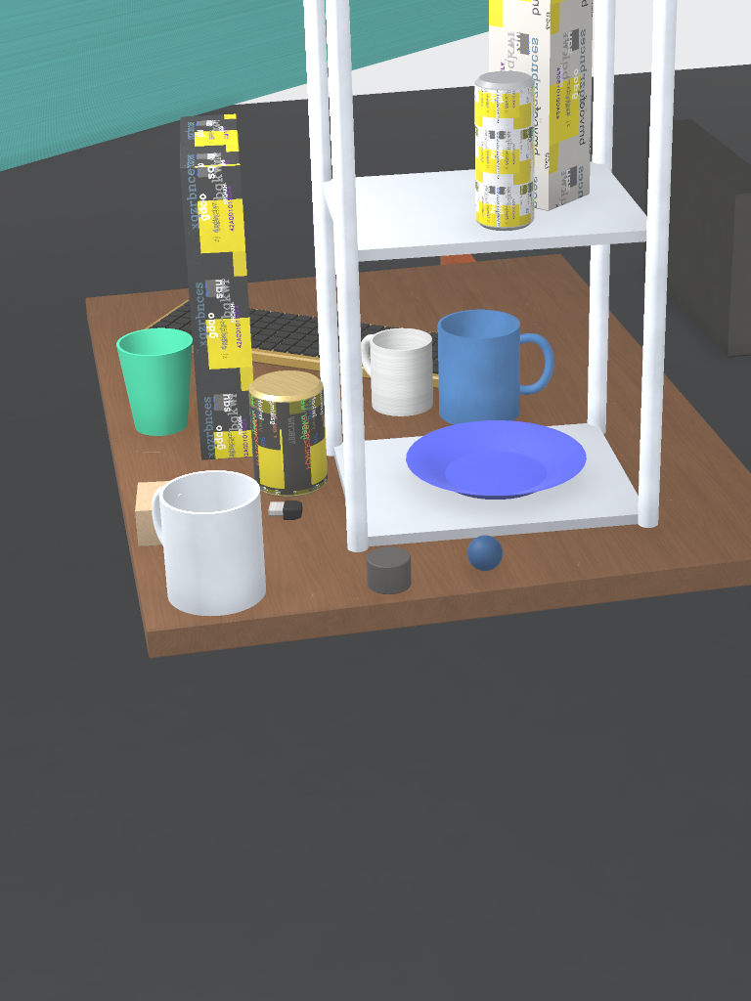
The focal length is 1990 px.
### From where this photo was taken, how far away is pixel [509, 920]? Reply in plain English.
Pixel [509, 920] sits 2.62 m from the camera.

### does the cup at [157, 378] sit further than 4 m away from the lens
(yes/no)
No.

### Distance of the mug at [211, 543] from camera < 0.7 m? (yes/no)
No.

### Give the depth of the can at [505, 150] relative to the camera. Reply in plain English.
The can at [505, 150] sits 1.76 m from the camera.

### Not the pixel distance, the real one: how far is the can at [505, 150] from the cup at [157, 378]? Reply in plain English.
The actual distance between the can at [505, 150] and the cup at [157, 378] is close to 0.51 m.

### depth of pixel [86, 224]
Reply in plain English.
The image puts pixel [86, 224] at a depth of 5.34 m.

### Which one's nearer, pixel [250, 317] or pixel [453, 535]? Reply in plain English.
In the depth comparison of pixel [250, 317] and pixel [453, 535], the closer one is pixel [453, 535].

### How far is pixel [518, 359] from where the picture was taken? Reply in plain English.
The estimated depth of pixel [518, 359] from the camera is 2.13 m.

